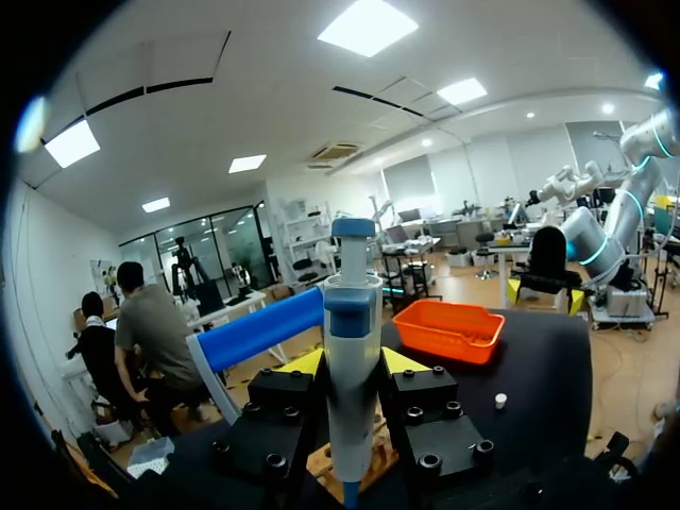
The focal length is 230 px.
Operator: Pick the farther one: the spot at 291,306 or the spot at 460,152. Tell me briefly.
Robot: I'd go with the spot at 460,152.
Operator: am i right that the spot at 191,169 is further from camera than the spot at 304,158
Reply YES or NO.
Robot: NO
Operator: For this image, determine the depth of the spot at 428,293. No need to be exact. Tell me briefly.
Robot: Roughly 9 ft.
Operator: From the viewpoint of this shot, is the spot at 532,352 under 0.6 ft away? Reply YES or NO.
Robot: NO
